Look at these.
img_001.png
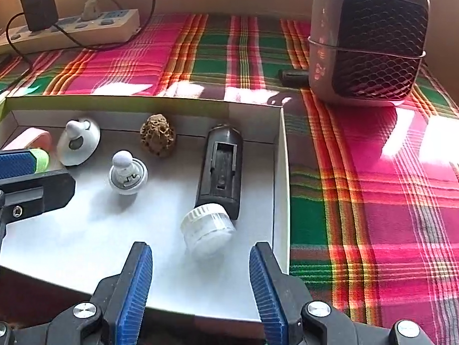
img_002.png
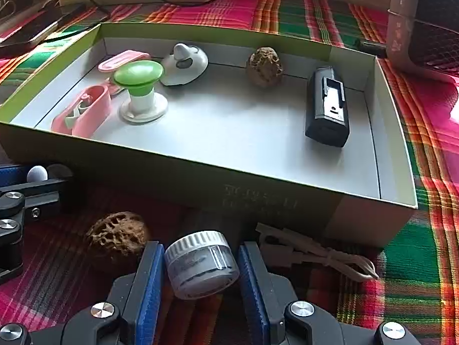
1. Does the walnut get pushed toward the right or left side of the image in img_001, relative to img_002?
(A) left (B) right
A
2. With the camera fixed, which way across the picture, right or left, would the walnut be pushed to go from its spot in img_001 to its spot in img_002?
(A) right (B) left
A
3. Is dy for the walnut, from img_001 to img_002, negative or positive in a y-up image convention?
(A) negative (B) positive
B
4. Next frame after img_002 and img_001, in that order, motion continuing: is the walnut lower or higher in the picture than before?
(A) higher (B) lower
B
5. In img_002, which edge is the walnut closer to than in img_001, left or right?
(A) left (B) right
B
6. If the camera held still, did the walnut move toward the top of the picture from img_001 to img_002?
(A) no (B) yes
B
